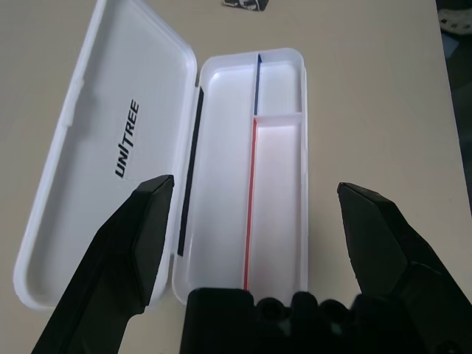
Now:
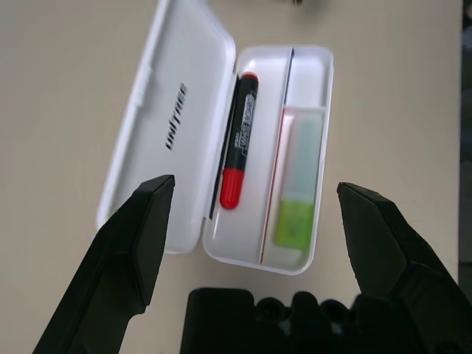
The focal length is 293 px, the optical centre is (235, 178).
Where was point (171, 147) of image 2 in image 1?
[123, 175]
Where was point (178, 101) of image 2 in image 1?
[129, 121]
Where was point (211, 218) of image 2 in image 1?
[181, 254]
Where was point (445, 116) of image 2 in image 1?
[438, 108]
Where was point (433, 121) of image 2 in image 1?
[425, 114]
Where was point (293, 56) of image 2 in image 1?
[260, 62]
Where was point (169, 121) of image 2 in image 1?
[119, 144]
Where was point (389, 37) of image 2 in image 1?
[362, 31]
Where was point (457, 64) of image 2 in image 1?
[440, 51]
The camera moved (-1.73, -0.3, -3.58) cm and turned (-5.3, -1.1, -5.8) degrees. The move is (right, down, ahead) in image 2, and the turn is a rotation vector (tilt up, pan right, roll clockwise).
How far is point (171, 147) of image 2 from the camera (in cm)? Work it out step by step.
In image 1: (123, 175)
Lens distortion: small
Corrected for the turn = (123, 175) rotated by (5.3, 1.1, 5.8) degrees = (131, 137)
Disparity in x = 131 - 171 = -40 px
Pixels from centre = 131 - 235 = -104 px
Depth = (focal length * move right - pixels from centre * move ahead) / disparity = (293 * (-1.73) - (-104) * (-3.58)) / (-40) = (-506.89 - 372.32) / (-40) = -879.21 / (-40) = 22.0 cm
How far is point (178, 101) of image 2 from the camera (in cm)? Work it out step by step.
In image 1: (129, 121)
Lens distortion: small
Corrected for the turn = (129, 121) rotated by (5.3, 1.1, 5.8) degrees = (141, 82)
Disparity in x = 141 - 178 = -37 px
Pixels from centre = 141 - 235 = -94 px
Depth = (focal length * move right - pixels from centre * move ahead) / disparity = (293 * (-1.73) - (-94) * (-3.58)) / (-37) = (-506.89 - 336.52) / (-37) = -843.41 / (-37) = 22.8 cm
